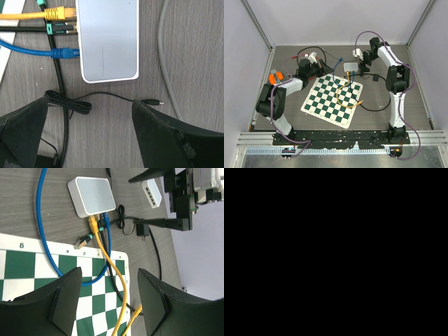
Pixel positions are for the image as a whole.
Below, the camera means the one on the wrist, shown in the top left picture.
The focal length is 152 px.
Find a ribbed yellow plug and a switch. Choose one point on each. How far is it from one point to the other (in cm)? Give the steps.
Ribbed yellow plug: pixel (59, 14), depth ≈ 16.8 cm
Switch: pixel (107, 38), depth ≈ 17.3 cm
Difference in the image plane ≈ 6.1 cm
Depth difference = 17.3 - 16.8 = 0.5 cm
Total distance = sqrt(difference in the image plane^2 + depth difference^2) = sqrt(6.1^2 + 0.5^2) = 6.1 cm
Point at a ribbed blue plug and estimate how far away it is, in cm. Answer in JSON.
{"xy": [64, 53], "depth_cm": 17.7}
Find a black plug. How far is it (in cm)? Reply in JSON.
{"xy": [62, 28], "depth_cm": 17.2}
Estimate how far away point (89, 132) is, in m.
0.218
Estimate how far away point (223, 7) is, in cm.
20.7
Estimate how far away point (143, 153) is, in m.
0.116
